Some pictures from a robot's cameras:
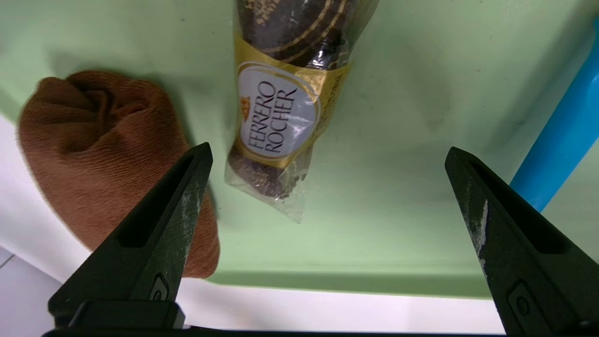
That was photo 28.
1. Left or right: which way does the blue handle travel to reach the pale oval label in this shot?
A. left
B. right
A. left
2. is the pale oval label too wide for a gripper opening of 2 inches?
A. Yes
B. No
B. No
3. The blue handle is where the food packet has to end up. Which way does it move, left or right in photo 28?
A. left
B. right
B. right
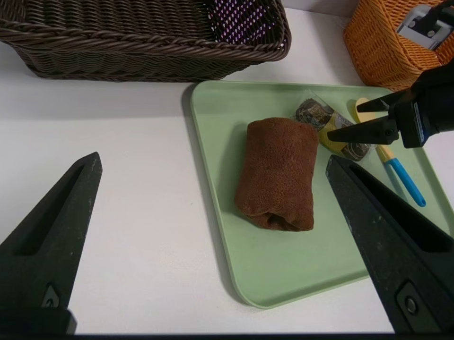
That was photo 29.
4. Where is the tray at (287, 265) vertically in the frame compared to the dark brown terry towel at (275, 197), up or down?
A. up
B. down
B. down
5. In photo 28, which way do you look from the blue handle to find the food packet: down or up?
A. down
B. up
B. up
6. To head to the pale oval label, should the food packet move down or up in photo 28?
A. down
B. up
A. down
